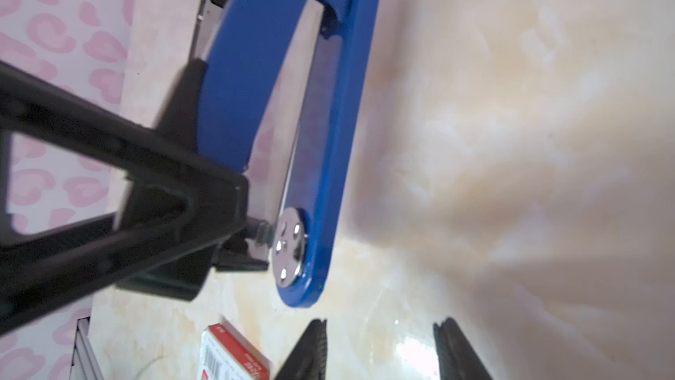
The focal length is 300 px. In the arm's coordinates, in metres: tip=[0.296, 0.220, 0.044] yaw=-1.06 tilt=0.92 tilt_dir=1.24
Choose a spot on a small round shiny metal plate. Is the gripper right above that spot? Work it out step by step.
Small round shiny metal plate: pixel (291, 237)
Spot straight below the gripper: (431, 311)
Error right in the image ~ -0.033 m
Error up in the image ~ 0.028 m
Image right, in the arm's axes = (cos(yaw), sin(yaw)) = (cos(-1.06), sin(-1.06)) = (0.489, -0.872)
Image up, in the arm's axes = (-sin(yaw), cos(yaw)) = (0.872, 0.489)
Move = error right * image right + error up * image up = -0.033 * (0.489, -0.872) + 0.028 * (0.872, 0.489) = (0.008, 0.042) m
Target = tip + move = (0.296, 0.220) + (0.008, 0.042) = (0.304, 0.262) m
Distance to move = sqrt(0.008**2 + 0.042**2) = 0.043 m
Lined up (within 0.02 m)? 0.043 >= 0.02, so no
